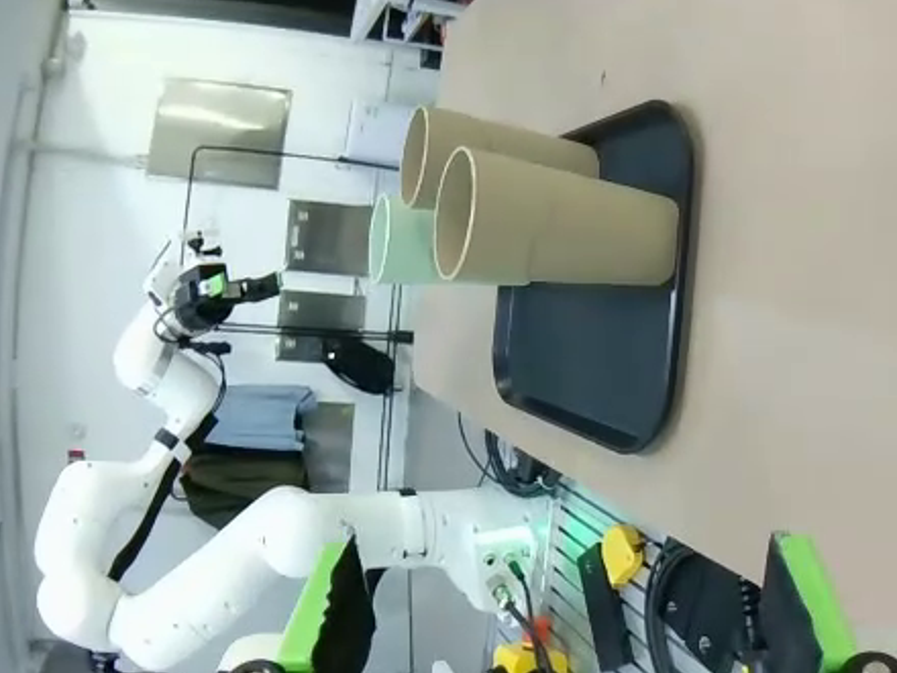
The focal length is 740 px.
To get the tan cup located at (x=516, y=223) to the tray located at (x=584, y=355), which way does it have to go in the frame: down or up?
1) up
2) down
2
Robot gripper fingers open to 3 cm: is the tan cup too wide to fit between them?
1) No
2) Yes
2
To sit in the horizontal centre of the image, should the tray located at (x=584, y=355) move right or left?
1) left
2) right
1
